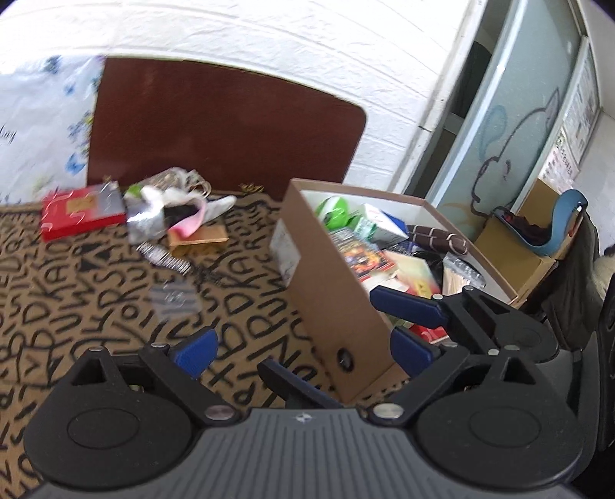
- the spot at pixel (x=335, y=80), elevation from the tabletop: 0.248 meters
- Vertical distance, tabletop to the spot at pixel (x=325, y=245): 0.103 meters
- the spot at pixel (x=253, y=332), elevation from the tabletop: 0.000 meters
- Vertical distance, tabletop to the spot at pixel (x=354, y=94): 0.232 meters
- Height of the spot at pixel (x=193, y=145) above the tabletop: 0.090 meters
